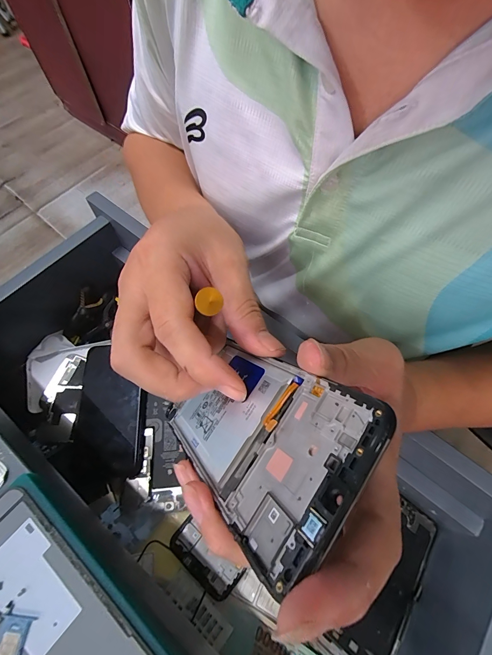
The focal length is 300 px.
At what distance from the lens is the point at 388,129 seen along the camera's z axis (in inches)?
5.69

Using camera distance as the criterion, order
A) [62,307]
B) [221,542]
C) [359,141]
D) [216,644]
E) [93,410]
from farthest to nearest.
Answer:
[62,307] > [93,410] > [216,644] > [359,141] > [221,542]

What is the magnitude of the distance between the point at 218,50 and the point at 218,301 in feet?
0.55

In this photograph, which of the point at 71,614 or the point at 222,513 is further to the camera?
the point at 71,614

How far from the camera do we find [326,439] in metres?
0.12

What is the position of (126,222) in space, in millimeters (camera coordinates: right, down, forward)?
(-138, -120, 346)

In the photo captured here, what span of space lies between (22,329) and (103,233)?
15.4 cm

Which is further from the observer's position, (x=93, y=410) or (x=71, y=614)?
(x=93, y=410)

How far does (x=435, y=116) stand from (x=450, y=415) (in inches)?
7.69

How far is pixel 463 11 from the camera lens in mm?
121

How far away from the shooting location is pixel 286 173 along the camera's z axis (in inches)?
7.88

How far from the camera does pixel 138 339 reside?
0.518ft

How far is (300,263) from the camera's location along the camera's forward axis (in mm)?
250

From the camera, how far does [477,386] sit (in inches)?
8.94

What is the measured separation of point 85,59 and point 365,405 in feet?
5.04

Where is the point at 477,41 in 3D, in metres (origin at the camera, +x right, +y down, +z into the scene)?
(0.092, -0.114, 0.120)

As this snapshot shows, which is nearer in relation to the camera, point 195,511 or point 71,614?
point 195,511

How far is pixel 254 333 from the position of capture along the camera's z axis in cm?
17.2

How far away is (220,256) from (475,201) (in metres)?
0.14

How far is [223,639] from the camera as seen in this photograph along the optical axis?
0.907 feet

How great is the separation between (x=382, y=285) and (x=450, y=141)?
0.09 meters

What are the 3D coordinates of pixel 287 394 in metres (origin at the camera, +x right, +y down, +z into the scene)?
(0.019, 0.032, 0.141)

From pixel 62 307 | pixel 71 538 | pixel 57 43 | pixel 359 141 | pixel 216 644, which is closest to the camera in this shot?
pixel 359 141
